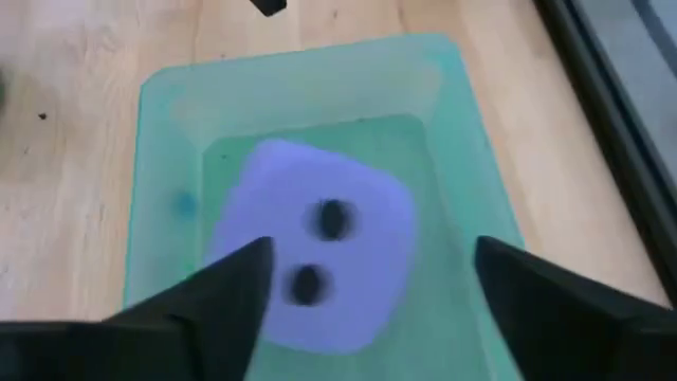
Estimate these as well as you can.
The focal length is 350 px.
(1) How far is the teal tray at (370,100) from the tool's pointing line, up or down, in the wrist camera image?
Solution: up: 3.1 centimeters
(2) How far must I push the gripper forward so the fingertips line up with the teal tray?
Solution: roughly 16.6 centimeters
